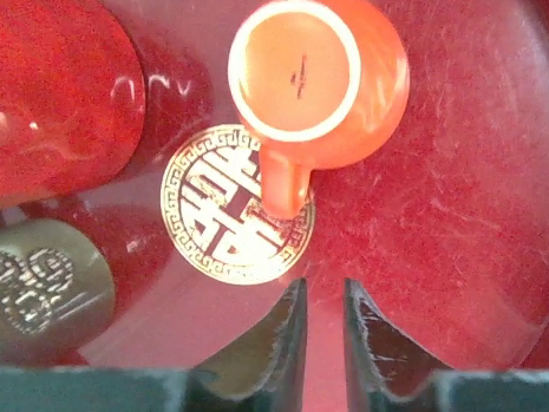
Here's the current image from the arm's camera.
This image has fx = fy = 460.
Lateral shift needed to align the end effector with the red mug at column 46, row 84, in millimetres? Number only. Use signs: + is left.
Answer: 88
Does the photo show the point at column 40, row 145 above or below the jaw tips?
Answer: Above.
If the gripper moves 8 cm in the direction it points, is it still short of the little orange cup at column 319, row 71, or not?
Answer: No.
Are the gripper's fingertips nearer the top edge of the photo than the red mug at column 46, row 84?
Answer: No.
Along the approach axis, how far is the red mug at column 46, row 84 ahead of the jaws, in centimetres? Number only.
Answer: 4.8
